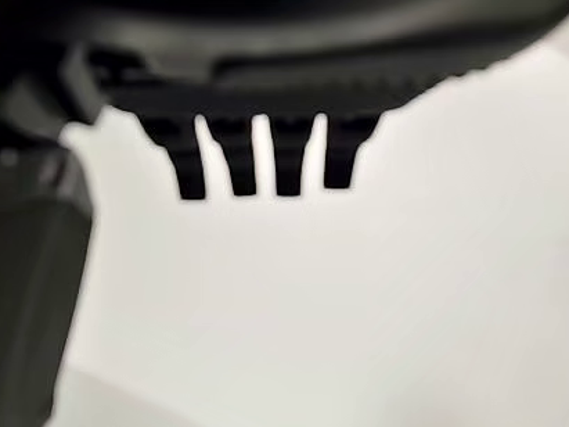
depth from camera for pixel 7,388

65 mm

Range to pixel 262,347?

671 mm

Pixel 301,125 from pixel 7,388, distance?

99 mm

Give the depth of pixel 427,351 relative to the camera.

710 mm

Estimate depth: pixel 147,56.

62 mm

